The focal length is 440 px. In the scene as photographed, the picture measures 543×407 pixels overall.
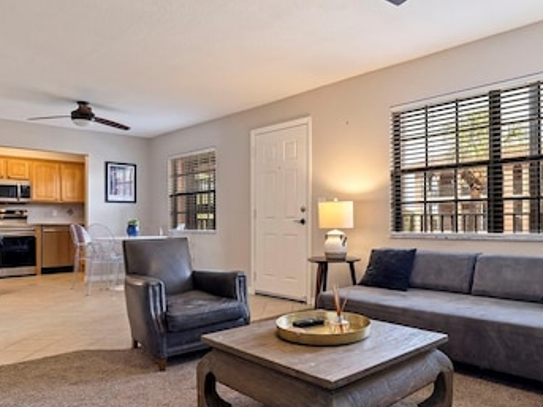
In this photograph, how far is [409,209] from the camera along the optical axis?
418cm

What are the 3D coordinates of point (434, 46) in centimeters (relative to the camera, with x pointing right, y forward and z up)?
(142, 382, 135)

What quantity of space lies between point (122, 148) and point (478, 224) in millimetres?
6180

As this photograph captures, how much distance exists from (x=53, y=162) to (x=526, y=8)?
25.3 feet

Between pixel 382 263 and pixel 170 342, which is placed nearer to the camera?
pixel 170 342

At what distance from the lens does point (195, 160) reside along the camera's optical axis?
23.5 feet

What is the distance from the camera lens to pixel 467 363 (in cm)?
273

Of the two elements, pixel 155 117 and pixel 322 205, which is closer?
pixel 322 205

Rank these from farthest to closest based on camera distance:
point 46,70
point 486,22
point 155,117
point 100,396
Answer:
1. point 155,117
2. point 46,70
3. point 486,22
4. point 100,396

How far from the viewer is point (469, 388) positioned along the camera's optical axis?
249cm

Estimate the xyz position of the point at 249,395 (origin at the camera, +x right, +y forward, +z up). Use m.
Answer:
(-0.09, 1.87, -0.82)

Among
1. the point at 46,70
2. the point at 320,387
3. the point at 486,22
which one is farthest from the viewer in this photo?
the point at 46,70

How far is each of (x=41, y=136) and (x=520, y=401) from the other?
7.16 meters

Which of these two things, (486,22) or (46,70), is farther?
(46,70)

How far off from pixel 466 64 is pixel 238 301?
9.02 feet

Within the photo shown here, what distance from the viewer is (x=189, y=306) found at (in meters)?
3.05

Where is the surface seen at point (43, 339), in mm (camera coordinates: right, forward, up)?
(-1861, 3716, -1126)

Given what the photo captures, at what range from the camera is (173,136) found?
761 centimetres

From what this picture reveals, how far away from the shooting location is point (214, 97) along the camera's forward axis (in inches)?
217

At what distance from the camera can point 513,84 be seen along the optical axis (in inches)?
136

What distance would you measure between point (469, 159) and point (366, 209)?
1.13 metres

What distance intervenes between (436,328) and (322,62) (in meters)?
2.67

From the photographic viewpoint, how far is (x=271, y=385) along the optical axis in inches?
70.9
